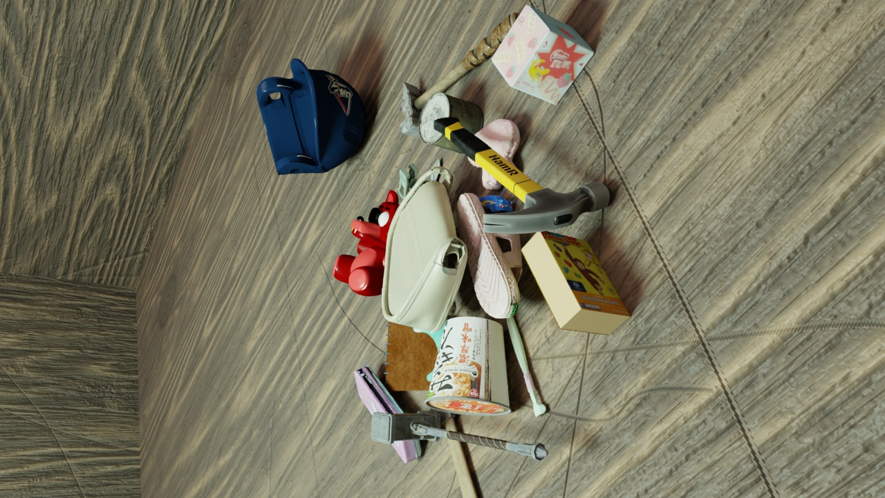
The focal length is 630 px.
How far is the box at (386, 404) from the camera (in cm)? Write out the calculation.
Edges: (357, 369), (417, 458)
Physical size ≈ 19.2 cm
Apparent size = √((417 - 357)² + (458 - 369)²) = 107 px
Distance from the camera = focal length · physical size / apparent size = 630 · 19.2 / 107 = 113.0 cm
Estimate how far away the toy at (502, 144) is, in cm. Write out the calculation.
Edges: (491, 121), (500, 188)
Physical size ≈ 10.6 cm
Apparent size = √((500 - 491)² + (188 - 121)²) = 68 px
Distance from the camera = focal length · physical size / apparent size = 630 · 10.6 / 68 = 98.2 cm
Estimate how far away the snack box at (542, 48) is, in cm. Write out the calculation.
Edges: (506, 34), (575, 78)
Physical size ≈ 11.8 cm
Apparent size = √((575 - 506)² + (78 - 34)²) = 82 px
Distance from the camera = focal length · physical size / apparent size = 630 · 11.8 / 82 = 90.7 cm
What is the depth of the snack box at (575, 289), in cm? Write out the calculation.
Edges: (544, 231), (603, 334)
Physical size ≈ 14.9 cm
Apparent size = √((603 - 544)² + (334 - 231)²) = 119 px
Distance from the camera = focal length · physical size / apparent size = 630 · 14.9 / 119 = 78.9 cm
